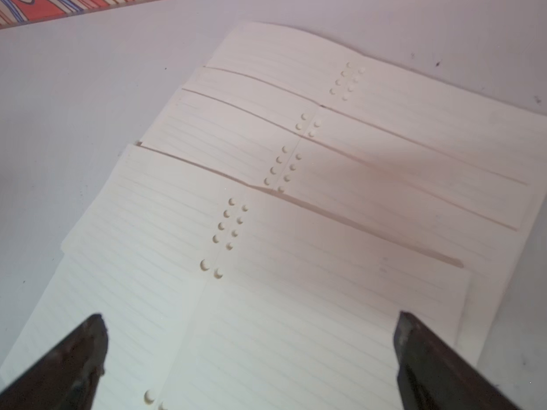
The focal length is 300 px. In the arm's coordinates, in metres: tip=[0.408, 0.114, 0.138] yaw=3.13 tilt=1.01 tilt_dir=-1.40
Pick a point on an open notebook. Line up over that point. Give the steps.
Open notebook: pixel (393, 181)
Where the gripper would land: (303, 337)
Offset right in the image ≈ 0.073 m
Offset up in the image ≈ 0.095 m
Image right, in the arm's axes = (cos(yaw), sin(yaw)) = (cos(3.13), sin(3.13)) = (-1.000, 0.012)
Image up, in the arm's axes = (-sin(yaw), cos(yaw)) = (-0.012, -1.000)
Move = offset right × image right + offset up × image up = 0.073 × (-1.000, 0.012) + 0.095 × (-0.012, -1.000) = (-0.074, -0.094) m
New position = tip + move = (0.408, 0.114) + (-0.074, -0.094) = (0.334, 0.020) m
Distance to move = √((-0.074)² + (-0.094)²) = 0.120 m
Lined up already (within 0.02 m)? 0.120 ≥ 0.02, so no
